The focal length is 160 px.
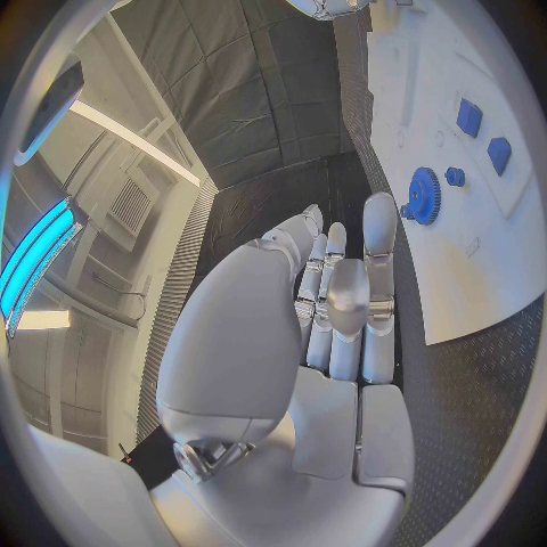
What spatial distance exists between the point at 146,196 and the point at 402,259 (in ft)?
7.102

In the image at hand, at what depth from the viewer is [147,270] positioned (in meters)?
1.276

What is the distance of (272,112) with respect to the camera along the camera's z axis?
83.2cm

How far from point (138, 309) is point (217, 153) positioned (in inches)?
54.44

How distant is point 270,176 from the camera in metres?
1.150

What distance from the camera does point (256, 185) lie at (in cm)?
116.6

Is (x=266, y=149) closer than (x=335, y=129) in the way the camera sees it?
No

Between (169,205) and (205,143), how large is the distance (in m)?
0.959

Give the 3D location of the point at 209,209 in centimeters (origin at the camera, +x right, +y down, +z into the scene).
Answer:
(-61.9, -48.5, 129.9)

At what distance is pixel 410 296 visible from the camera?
207 mm

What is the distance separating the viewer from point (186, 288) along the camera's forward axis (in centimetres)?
104.0

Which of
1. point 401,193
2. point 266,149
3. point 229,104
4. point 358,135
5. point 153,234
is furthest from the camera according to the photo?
point 153,234

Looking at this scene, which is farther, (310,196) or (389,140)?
(310,196)

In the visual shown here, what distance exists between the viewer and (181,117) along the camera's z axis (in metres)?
0.834

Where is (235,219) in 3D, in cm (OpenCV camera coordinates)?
(-30.7, -33.3, 110.8)

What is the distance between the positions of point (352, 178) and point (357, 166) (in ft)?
0.358

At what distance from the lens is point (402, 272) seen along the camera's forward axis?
9.22 inches

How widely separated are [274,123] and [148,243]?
166.3cm

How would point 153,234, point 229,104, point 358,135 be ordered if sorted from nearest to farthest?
point 358,135, point 229,104, point 153,234

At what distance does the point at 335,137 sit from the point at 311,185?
37.9cm

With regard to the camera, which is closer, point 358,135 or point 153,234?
point 358,135

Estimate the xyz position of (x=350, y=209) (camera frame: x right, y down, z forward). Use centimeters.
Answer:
(41.8, -29.7, 78.4)

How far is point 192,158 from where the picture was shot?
202.8 centimetres
